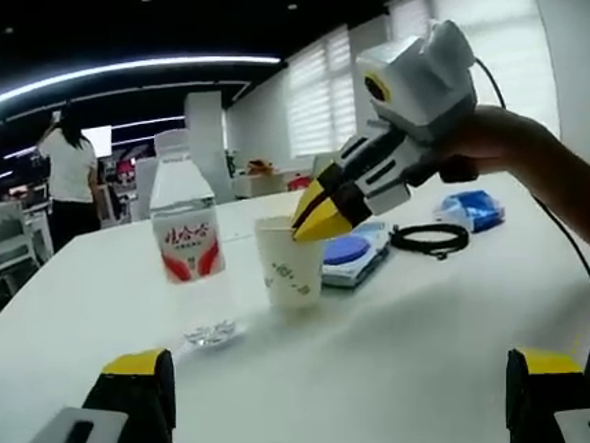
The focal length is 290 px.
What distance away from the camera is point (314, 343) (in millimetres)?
221

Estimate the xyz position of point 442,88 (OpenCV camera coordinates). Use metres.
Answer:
(0.093, -0.088, 0.158)

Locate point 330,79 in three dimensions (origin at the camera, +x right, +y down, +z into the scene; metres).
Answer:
(0.433, -1.967, 3.670)

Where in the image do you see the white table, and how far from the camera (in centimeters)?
[378,339], 21.2 centimeters

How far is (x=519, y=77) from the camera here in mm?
1626

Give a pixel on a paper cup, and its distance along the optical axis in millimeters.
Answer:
(292, 264), 255 millimeters

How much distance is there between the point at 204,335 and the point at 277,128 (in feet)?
17.306

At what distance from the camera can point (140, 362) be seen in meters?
0.088

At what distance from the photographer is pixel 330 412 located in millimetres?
147

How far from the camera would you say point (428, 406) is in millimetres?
133

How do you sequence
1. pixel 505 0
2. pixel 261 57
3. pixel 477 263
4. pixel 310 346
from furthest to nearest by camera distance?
pixel 261 57
pixel 505 0
pixel 477 263
pixel 310 346

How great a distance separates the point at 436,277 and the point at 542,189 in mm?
157

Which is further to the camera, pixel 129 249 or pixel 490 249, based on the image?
pixel 129 249

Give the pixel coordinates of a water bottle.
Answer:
[187, 230]

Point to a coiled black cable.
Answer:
(428, 237)

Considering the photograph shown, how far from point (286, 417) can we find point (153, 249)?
20.18 inches

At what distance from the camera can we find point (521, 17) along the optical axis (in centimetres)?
138.5

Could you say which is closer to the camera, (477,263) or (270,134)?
(477,263)

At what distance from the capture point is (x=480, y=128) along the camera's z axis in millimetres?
176

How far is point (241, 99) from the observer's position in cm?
630.3

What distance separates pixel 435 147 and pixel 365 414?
0.183m

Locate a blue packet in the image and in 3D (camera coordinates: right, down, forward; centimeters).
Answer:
[475,208], at (32.8, -2.4, 46.0)
